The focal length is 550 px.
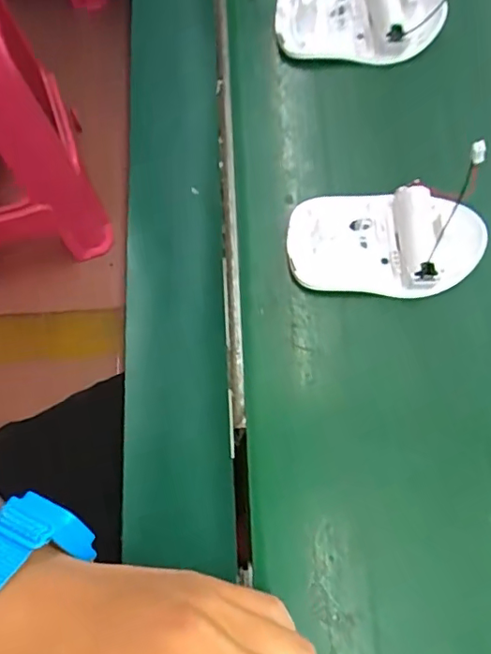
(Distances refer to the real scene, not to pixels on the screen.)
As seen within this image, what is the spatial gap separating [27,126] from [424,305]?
2.637 ft

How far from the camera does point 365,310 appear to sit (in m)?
0.284

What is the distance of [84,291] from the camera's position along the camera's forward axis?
1263 millimetres

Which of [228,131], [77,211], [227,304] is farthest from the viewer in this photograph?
[77,211]

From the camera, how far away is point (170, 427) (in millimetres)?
246

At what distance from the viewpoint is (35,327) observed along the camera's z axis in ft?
3.798

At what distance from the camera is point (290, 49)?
343 mm

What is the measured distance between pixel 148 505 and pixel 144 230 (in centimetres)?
13.6

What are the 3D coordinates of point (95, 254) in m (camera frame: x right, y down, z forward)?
(-0.321, -0.152, 1.190)

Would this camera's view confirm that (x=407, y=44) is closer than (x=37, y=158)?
Yes

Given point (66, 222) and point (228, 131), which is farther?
point (66, 222)

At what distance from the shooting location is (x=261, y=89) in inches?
13.51

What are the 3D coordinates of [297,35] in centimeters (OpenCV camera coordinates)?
(3.1, -17.5, 35.0)

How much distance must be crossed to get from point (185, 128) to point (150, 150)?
0.026m

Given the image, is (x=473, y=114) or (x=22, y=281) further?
(x=22, y=281)

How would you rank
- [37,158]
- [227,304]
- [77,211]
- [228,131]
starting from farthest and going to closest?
1. [77,211]
2. [37,158]
3. [228,131]
4. [227,304]

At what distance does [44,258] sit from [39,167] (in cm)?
23.1

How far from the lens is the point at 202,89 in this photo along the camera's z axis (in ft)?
1.100

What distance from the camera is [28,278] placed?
1190 mm

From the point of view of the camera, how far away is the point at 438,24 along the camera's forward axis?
0.341 metres

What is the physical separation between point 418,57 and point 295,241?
0.481 feet

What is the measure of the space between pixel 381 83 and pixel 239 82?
8.5 cm

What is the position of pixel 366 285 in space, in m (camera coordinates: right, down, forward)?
(0.062, -0.021, 0.285)
